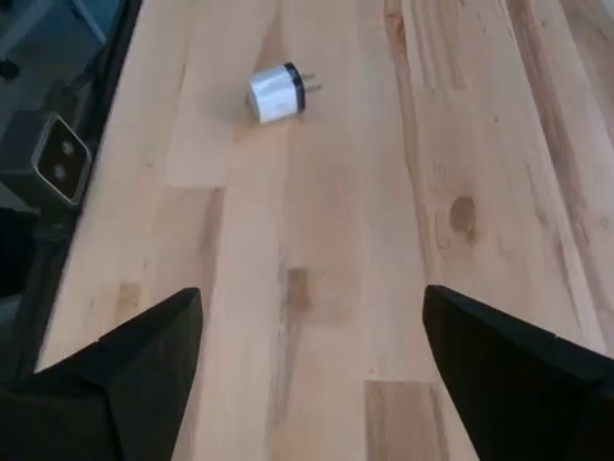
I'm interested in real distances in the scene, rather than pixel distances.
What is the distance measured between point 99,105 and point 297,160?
159mm

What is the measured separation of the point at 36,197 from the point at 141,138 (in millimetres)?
84

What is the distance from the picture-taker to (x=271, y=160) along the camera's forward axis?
0.287m

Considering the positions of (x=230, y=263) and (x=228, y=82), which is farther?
(x=228, y=82)

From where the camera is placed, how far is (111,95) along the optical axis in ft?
1.019

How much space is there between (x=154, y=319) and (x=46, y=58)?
1827 mm

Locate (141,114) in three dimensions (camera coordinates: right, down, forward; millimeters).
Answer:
(-125, -87, 304)

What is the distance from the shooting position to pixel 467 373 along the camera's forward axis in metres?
0.089

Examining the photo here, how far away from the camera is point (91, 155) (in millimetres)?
276

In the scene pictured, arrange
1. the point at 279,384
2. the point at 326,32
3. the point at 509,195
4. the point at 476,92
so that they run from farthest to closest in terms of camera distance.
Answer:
the point at 326,32
the point at 476,92
the point at 509,195
the point at 279,384

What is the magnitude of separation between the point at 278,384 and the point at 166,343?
0.159 metres

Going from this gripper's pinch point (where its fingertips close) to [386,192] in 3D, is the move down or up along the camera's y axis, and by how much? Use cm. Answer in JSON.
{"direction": "up", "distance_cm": 4.4}

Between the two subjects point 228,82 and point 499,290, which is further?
point 228,82

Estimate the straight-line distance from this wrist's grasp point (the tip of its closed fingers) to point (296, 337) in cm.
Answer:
13.2

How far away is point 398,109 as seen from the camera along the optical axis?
1.012 ft

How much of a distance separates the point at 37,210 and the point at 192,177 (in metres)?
0.100

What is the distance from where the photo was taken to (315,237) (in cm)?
26.2

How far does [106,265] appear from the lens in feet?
0.823

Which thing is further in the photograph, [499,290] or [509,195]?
[509,195]

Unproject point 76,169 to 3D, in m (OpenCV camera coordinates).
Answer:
(-0.148, -0.039, 0.256)

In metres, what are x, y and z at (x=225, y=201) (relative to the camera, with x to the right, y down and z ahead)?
(-0.054, -0.019, 0.273)

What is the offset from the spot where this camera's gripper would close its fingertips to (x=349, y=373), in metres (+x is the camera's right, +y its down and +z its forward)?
(0.019, 0.059, 0.117)

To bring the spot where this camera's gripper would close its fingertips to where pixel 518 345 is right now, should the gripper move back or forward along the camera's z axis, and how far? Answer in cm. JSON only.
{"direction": "back", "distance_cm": 3.5}

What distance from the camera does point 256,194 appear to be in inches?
10.84

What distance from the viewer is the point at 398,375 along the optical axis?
227 millimetres

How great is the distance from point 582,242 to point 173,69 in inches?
12.36

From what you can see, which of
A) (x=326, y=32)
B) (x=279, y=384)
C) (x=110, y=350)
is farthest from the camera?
(x=326, y=32)
